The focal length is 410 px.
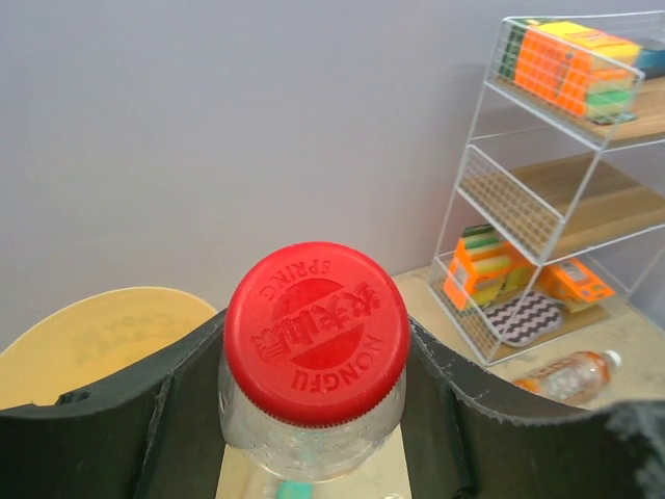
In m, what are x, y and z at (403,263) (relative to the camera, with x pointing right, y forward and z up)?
(0.130, 0.820, -0.022)

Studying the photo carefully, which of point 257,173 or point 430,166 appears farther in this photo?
point 430,166

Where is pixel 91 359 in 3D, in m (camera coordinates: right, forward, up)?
(-0.295, 0.478, -0.127)

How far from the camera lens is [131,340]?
50.0cm

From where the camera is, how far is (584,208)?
1.994 ft

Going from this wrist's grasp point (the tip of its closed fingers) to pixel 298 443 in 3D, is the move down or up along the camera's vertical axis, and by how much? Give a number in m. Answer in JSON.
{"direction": "down", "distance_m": 0.026}

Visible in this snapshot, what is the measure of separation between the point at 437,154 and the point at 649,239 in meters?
0.493

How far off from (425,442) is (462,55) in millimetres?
592

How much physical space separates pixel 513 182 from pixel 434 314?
0.303m

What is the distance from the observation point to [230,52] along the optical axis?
447 millimetres

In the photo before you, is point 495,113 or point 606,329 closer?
point 495,113

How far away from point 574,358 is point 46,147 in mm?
779

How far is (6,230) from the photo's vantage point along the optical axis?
464mm

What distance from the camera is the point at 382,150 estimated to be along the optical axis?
2.025 feet

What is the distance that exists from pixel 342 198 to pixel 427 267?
0.301 metres

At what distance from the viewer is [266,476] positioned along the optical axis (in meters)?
0.541

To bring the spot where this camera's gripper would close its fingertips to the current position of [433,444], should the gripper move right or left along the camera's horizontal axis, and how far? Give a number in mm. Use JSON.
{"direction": "right", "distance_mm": 28}

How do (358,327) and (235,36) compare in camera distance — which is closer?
(358,327)

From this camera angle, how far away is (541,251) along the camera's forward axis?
0.522m

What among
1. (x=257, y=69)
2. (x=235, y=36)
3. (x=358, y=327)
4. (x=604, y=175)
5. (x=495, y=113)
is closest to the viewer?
(x=358, y=327)

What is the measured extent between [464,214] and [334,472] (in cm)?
69.1

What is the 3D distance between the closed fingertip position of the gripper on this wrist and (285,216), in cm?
48.5

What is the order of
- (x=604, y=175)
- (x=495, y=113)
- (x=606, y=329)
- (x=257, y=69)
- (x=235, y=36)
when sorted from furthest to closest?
1. (x=606, y=329)
2. (x=604, y=175)
3. (x=495, y=113)
4. (x=257, y=69)
5. (x=235, y=36)

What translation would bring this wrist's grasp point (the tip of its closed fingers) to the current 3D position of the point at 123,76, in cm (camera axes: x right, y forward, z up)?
(-21.8, 27.1, 20.9)

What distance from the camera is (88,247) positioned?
0.519m

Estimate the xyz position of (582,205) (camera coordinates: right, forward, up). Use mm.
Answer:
(372, 614, 73)

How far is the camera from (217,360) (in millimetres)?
113
